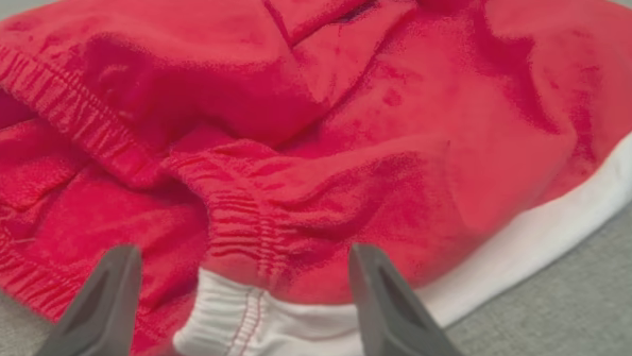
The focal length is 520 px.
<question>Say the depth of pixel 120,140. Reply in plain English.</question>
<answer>It's about 16.7 centimeters away.</answer>
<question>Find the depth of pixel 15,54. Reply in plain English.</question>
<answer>15.9 centimeters.</answer>
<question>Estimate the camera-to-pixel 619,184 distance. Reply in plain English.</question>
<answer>About 18.4 centimeters.</answer>
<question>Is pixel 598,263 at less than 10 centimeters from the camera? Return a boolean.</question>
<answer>False</answer>
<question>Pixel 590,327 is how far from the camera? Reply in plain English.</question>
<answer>About 15.4 centimeters.</answer>
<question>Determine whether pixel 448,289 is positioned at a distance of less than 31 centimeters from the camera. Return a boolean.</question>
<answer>True</answer>
